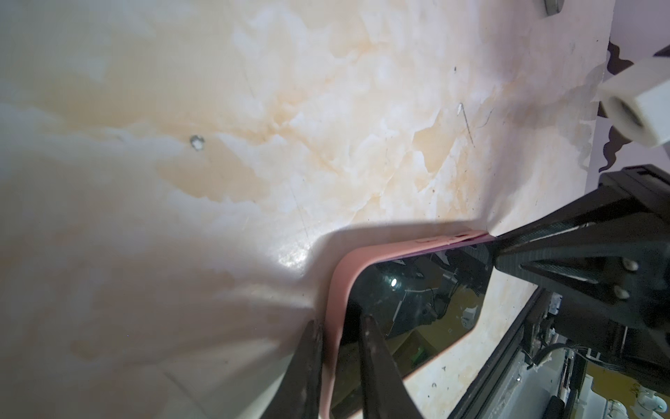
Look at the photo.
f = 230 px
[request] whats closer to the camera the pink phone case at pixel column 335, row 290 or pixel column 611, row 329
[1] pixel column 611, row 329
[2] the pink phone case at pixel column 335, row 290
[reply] [2]
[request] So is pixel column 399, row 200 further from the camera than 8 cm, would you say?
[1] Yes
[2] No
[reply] [1]
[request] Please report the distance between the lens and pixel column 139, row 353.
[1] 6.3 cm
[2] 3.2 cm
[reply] [1]
